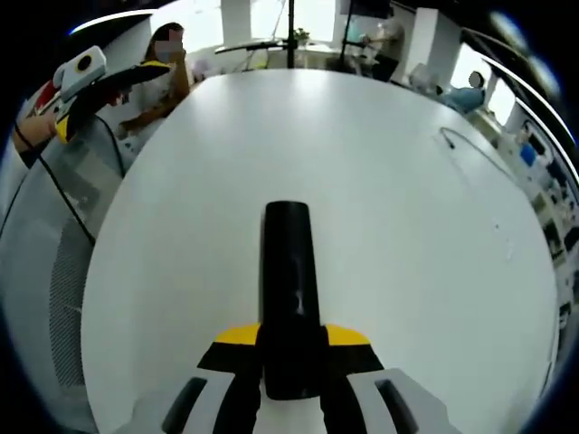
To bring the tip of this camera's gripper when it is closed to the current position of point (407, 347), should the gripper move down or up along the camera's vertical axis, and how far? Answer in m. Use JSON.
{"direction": "down", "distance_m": 0.039}

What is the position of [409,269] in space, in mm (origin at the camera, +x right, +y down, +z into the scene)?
(108, 35, 147)

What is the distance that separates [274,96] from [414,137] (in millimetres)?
293

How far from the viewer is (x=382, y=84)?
487 mm

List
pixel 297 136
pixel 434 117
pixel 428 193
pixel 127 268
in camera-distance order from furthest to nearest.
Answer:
1. pixel 434 117
2. pixel 297 136
3. pixel 428 193
4. pixel 127 268

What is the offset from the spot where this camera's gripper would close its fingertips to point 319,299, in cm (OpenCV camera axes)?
(1.1, -0.5, 0.8)

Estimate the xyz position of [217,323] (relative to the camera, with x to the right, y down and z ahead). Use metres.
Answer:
(-0.054, 0.068, 0.124)

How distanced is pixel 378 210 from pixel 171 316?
0.21 metres

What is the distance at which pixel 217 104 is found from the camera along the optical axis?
31.3 centimetres

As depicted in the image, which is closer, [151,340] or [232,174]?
[151,340]

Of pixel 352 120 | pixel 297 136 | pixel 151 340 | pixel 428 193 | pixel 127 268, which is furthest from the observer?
pixel 352 120

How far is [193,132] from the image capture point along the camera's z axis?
0.828ft

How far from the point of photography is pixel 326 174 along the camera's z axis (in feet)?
0.66

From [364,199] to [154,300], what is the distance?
22.2 centimetres

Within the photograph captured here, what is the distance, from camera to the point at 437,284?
0.454 ft

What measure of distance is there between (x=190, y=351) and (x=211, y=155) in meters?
0.22

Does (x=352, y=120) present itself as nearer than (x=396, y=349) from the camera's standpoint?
No

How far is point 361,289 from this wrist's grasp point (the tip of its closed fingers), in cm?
4.7

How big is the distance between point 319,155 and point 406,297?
0.594 feet

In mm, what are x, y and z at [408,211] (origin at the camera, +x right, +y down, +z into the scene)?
(130, -23, 180)

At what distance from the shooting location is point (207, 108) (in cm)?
30.6

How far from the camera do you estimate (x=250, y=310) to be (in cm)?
13.0

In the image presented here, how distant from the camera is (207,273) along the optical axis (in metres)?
0.14

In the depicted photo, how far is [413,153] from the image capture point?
0.792 feet

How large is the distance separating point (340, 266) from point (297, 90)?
0.40 metres

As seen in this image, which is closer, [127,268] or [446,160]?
[127,268]

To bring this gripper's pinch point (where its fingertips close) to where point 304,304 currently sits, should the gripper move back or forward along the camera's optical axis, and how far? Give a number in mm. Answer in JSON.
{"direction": "back", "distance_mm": 19}
